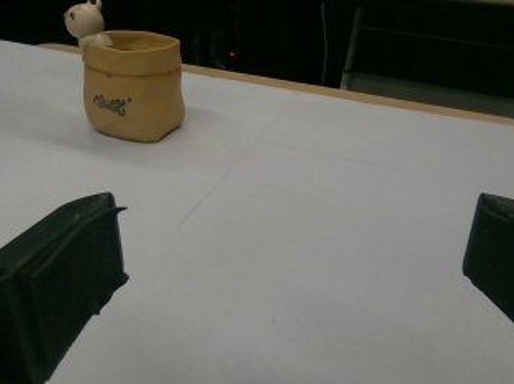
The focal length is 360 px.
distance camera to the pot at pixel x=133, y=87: 28 cm.
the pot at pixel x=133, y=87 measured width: 8 cm.
